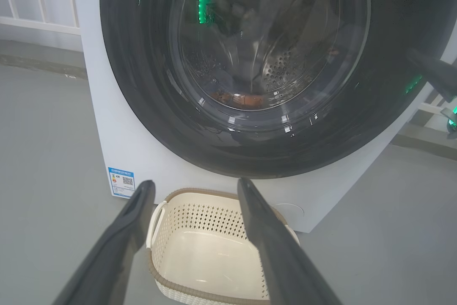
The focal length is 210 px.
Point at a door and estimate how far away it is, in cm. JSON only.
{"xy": [143, 85], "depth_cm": 33.8}
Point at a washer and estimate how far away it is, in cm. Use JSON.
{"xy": [134, 139], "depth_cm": 43.5}
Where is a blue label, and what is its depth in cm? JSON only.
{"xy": [122, 181], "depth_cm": 52.3}
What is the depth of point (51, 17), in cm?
101.5
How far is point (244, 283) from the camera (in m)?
0.464
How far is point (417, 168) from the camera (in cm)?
93.9
